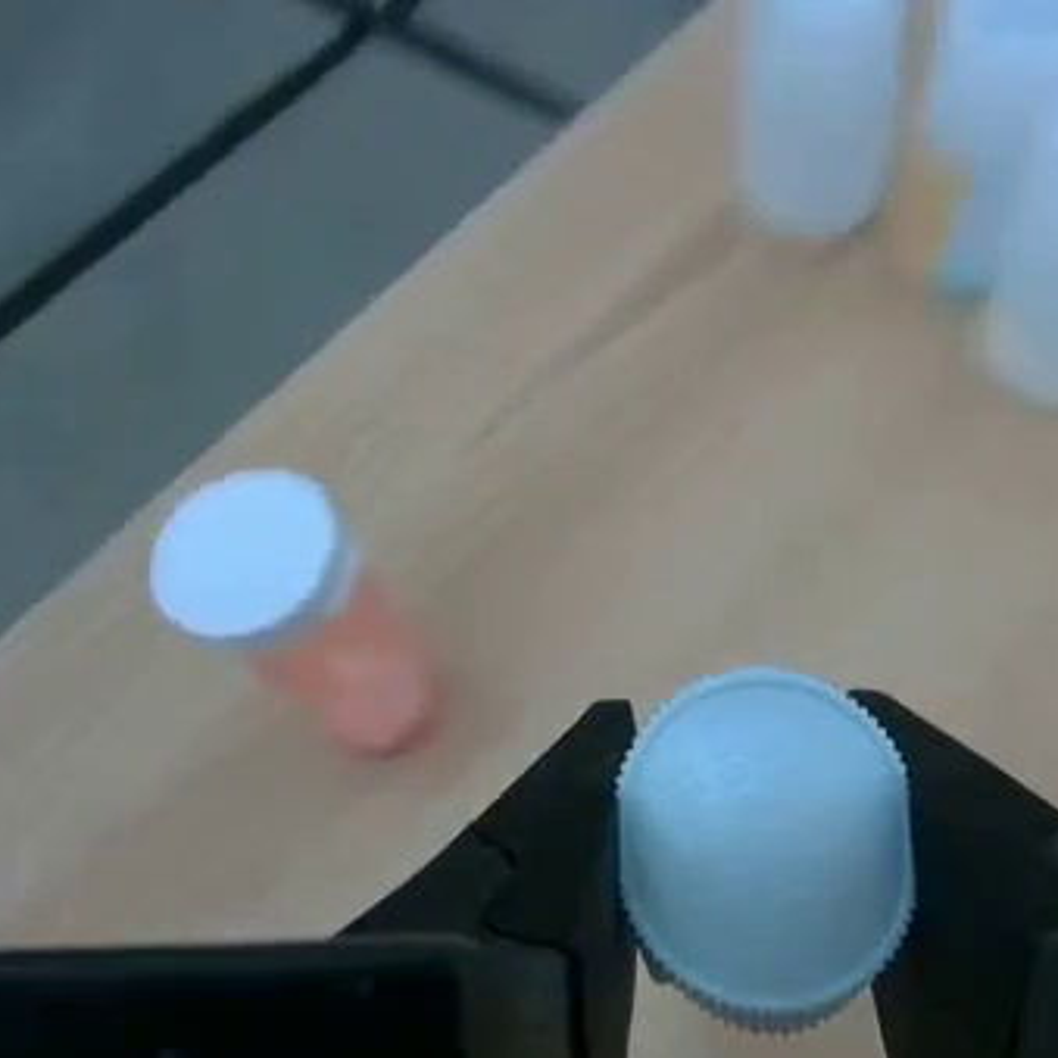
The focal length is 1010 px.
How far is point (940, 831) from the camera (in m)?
0.075
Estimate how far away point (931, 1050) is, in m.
0.076
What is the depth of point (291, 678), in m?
0.150
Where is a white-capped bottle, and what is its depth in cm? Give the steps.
Location: (822, 45)
Edges: (739, 115), (898, 121)
Apparent size = √((898 − 739)² + (121 − 115)²) = 159 px
Real size ≈ 3.4 cm
Depth = focal length × real size / apparent size = 1010 × 3.4 / 159 = 21.6 cm
